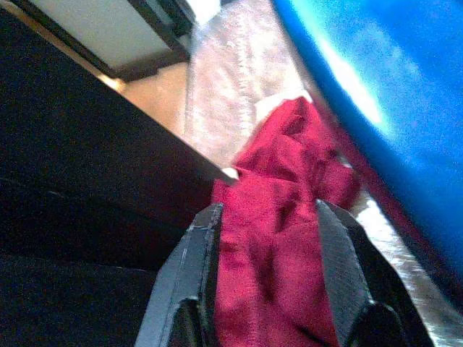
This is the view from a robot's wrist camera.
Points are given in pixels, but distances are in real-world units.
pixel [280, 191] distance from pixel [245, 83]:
52.9cm
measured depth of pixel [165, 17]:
84.0cm
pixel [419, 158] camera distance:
6.6cm
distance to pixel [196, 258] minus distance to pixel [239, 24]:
-76.2cm
